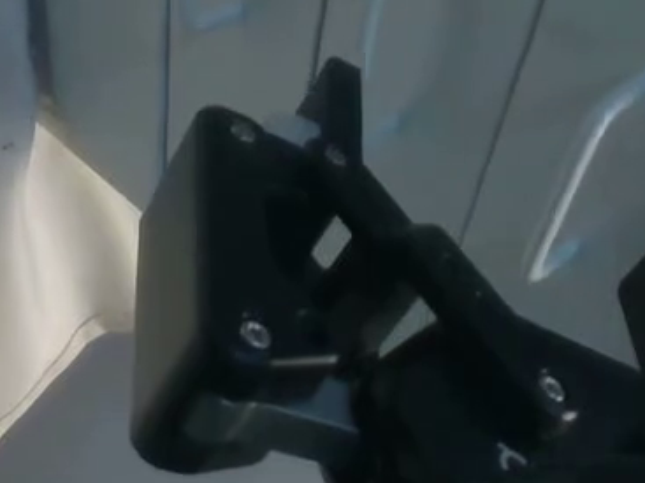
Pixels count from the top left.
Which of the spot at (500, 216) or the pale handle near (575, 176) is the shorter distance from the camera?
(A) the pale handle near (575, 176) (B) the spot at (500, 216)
A
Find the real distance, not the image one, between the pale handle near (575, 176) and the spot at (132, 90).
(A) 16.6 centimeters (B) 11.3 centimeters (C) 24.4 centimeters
C
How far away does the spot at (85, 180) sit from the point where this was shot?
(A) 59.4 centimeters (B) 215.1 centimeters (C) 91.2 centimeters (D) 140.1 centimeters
A
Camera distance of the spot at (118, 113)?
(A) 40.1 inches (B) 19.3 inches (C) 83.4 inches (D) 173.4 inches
B
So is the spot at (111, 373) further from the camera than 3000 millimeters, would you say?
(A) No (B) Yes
A
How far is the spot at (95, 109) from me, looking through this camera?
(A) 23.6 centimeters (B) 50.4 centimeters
B
